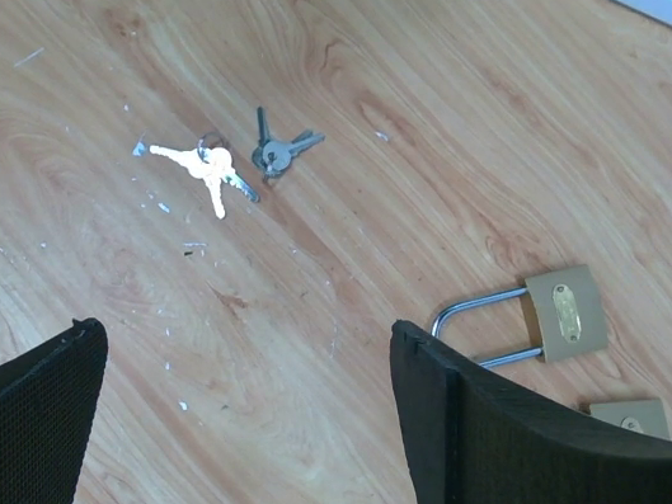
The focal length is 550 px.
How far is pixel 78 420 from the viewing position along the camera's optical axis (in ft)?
0.39

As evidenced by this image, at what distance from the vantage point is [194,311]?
13.29 inches

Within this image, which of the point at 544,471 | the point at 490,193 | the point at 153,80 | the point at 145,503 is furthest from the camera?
the point at 490,193

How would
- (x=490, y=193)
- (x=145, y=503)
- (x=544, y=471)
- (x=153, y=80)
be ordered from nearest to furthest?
(x=544, y=471) → (x=145, y=503) → (x=153, y=80) → (x=490, y=193)

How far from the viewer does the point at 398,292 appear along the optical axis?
1.199 ft

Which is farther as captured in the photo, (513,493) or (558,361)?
(558,361)

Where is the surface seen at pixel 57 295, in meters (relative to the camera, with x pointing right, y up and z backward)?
(-0.173, -0.027, -0.322)

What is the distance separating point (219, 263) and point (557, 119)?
0.25 m

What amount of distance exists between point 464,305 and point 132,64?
0.27 metres

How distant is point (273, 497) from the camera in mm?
335

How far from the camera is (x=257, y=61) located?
363 mm

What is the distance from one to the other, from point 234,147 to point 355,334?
0.474 ft

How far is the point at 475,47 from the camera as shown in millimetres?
395

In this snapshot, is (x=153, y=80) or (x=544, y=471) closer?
(x=544, y=471)

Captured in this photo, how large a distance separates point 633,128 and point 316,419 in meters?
0.30

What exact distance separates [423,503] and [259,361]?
0.23 meters

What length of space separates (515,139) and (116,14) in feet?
0.93

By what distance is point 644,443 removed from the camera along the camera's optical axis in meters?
0.07

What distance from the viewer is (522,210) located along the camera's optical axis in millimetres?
389

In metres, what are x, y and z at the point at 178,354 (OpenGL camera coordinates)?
(-0.099, -0.065, -0.333)

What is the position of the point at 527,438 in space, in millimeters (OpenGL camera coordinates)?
(25, -25, -75)

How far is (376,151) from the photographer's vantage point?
373 millimetres

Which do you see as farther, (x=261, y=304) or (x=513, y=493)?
(x=261, y=304)
